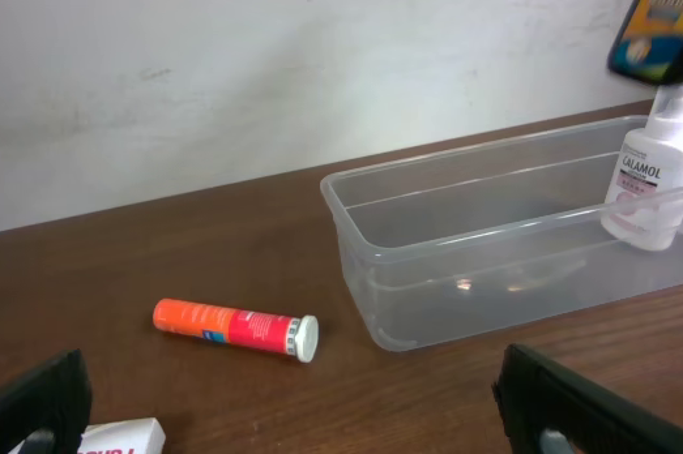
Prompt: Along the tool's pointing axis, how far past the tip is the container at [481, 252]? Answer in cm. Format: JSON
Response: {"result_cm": 16.1}

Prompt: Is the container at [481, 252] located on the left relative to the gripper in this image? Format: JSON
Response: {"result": false}

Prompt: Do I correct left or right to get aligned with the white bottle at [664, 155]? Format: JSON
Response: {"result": "right"}

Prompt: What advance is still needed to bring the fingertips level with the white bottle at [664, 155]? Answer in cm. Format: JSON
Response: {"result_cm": 24.3}

